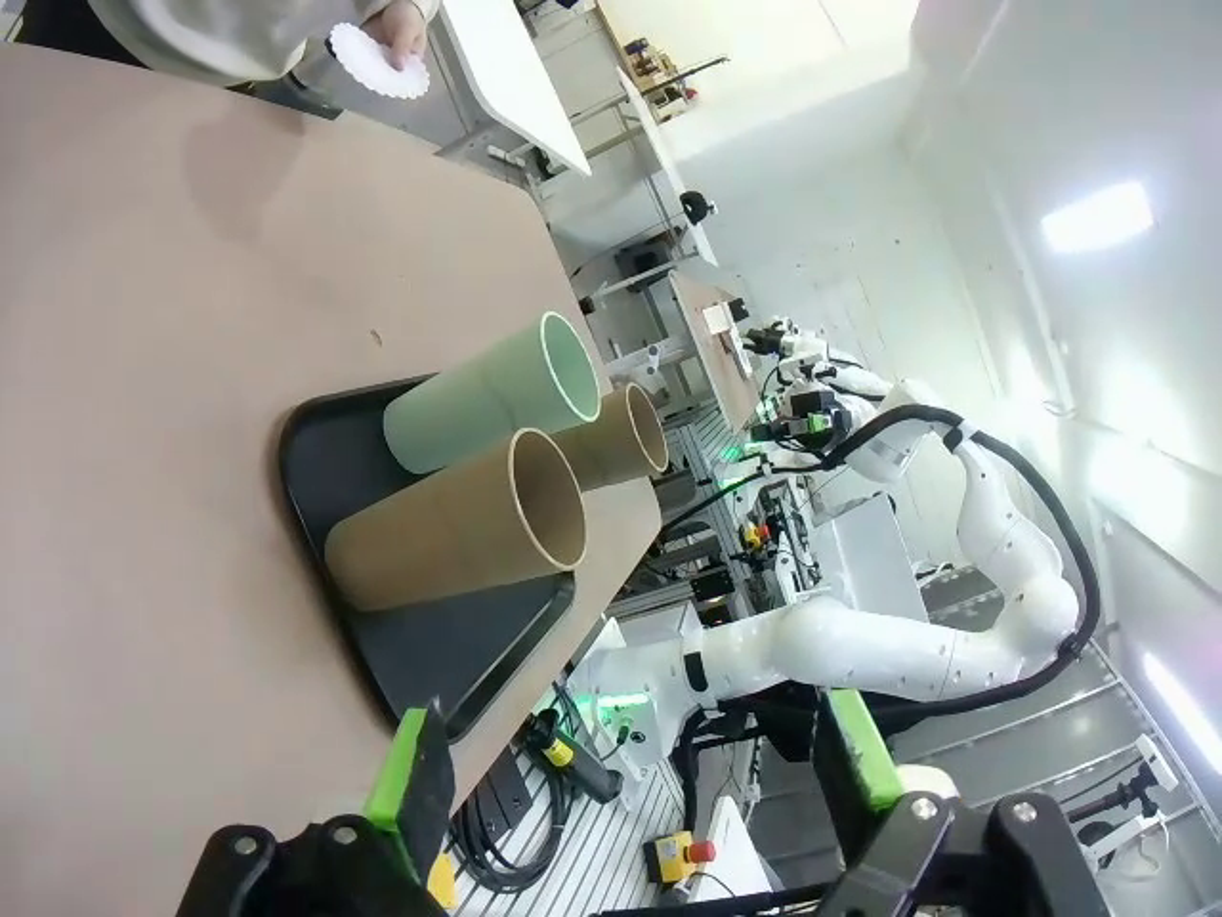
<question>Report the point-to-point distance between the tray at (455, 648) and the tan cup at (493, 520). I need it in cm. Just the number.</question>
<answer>20.1</answer>
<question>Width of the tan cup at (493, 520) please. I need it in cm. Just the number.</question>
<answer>7.1</answer>
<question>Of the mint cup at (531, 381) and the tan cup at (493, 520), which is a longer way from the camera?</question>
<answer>mint cup</answer>
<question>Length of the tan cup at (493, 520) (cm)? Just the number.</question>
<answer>16.6</answer>
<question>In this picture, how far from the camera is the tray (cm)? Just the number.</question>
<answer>52.0</answer>
